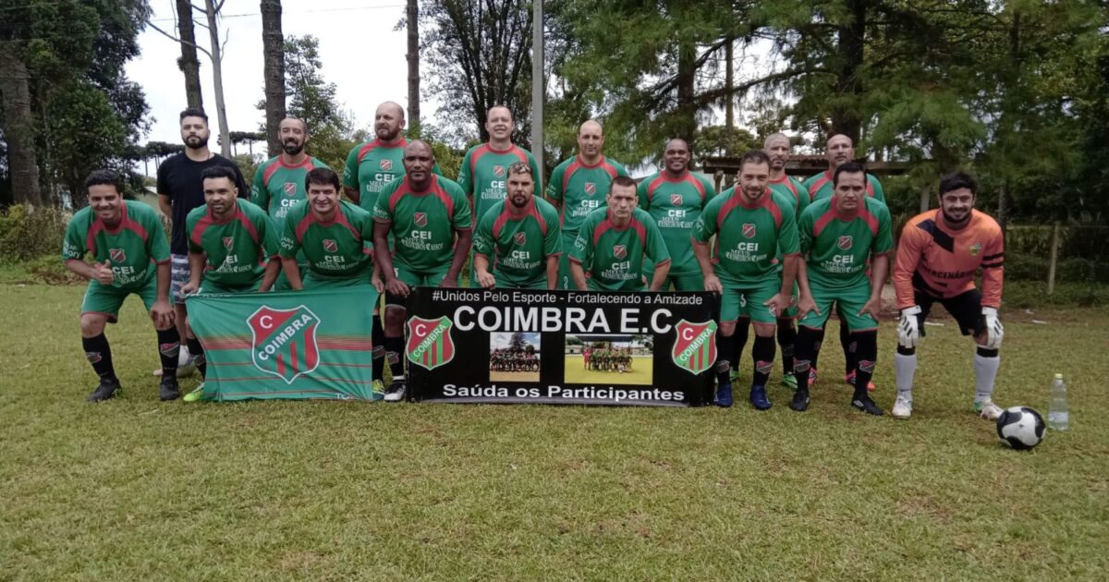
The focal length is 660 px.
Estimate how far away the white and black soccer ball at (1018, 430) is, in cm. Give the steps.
Edge pixels: (995, 428), (1046, 427)
True size ≈ 31.1 cm
Size in the image = √((1046 − 995)² + (428 − 427)²) = 51 px
Depth = focal length × true size ÷ size in the image = 660 × 31.1 ÷ 51 = 402.5 cm
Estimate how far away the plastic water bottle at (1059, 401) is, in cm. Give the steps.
Edge pixels: (1058, 373), (1058, 430)
True size ≈ 40.0 cm
Size in the image = 430 − 373 = 57 px
Depth = focal length × true size ÷ size in the image = 660 × 40.0 ÷ 57 = 463.2 cm
